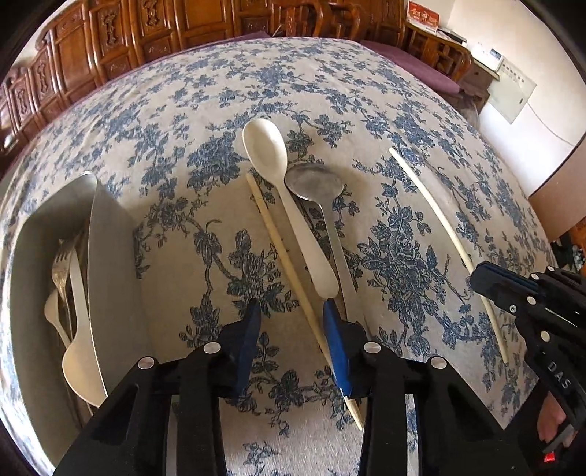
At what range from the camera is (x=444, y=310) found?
0.133 metres

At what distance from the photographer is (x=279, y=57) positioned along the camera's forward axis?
0.972 feet

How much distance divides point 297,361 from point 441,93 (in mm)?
1152

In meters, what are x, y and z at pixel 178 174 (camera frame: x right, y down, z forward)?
(-0.098, -0.065, 0.168)

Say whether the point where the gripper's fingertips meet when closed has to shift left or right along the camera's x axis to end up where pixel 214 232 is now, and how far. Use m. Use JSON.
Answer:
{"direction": "left", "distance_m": 0.053}

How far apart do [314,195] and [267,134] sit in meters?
0.068

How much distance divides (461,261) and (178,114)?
0.331m

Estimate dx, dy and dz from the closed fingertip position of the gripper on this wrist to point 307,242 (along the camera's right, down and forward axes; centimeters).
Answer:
(0.9, -3.9, 1.0)

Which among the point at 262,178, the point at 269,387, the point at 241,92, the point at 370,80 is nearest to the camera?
the point at 269,387

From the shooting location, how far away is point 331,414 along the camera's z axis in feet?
0.344

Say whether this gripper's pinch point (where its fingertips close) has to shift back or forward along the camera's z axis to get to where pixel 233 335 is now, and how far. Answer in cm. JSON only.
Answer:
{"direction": "back", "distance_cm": 3.9}

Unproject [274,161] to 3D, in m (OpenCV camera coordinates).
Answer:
(-0.015, -0.069, 0.168)

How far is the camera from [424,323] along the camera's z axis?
0.425 ft

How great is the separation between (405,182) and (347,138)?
0.071 metres

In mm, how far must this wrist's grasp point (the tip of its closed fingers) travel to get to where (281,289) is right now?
13

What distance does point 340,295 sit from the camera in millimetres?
134

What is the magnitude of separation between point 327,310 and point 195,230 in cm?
10.4

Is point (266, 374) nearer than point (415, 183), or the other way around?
point (266, 374)

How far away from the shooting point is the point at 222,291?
5.20 inches

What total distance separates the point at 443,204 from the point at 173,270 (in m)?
0.229

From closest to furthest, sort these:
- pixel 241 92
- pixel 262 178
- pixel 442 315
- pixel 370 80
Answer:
pixel 442 315 < pixel 262 178 < pixel 241 92 < pixel 370 80

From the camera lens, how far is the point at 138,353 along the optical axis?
9.5 centimetres

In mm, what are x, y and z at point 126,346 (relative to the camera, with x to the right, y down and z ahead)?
(-87, 51, 86)

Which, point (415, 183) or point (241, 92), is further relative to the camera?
point (241, 92)

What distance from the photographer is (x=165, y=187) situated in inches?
6.39

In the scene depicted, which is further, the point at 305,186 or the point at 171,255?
the point at 305,186

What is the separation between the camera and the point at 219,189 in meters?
0.163
